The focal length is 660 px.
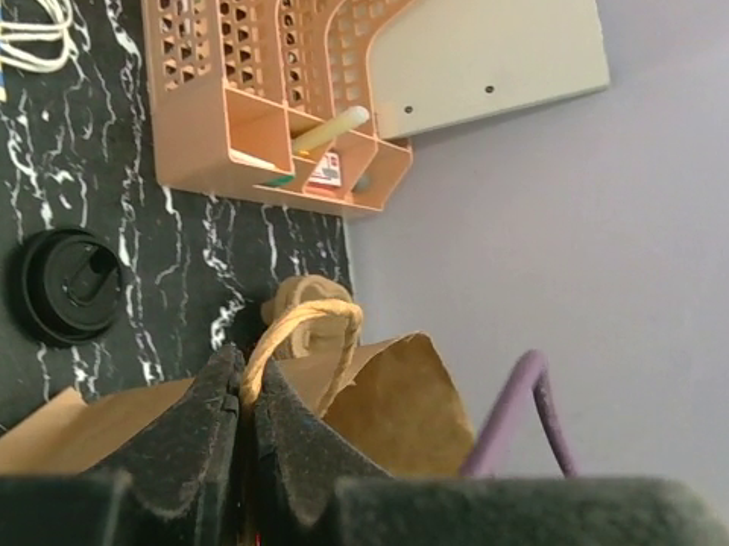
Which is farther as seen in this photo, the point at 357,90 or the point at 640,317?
the point at 357,90

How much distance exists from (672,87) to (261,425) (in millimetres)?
694

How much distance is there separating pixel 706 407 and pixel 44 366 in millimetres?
596

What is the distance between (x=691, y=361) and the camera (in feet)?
2.22

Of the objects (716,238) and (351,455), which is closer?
(351,455)

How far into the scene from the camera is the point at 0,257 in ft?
1.39

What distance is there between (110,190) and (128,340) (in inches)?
4.91

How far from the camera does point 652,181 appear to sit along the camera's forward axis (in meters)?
0.70

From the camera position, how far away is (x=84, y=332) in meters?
0.44

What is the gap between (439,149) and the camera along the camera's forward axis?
2.654 feet

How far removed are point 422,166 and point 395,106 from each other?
9.2 cm

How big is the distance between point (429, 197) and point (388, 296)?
0.434ft

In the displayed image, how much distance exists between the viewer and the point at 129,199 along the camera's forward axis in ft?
1.75

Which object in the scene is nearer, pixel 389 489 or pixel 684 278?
pixel 389 489

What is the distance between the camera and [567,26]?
27.81 inches

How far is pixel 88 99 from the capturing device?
1.677 feet

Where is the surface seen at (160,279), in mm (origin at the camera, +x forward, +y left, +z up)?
(548, 177, -6)

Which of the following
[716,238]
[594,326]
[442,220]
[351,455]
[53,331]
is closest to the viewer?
[351,455]

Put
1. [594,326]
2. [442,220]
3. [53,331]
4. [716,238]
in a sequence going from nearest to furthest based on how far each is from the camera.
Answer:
[53,331] → [716,238] → [594,326] → [442,220]

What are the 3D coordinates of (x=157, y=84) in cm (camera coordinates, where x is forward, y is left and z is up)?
(56.8, 18.5, 16.9)

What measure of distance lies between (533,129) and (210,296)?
15.74 inches

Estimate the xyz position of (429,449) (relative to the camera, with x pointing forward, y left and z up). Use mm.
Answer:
(333, -31, -88)

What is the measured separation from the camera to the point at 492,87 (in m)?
0.73
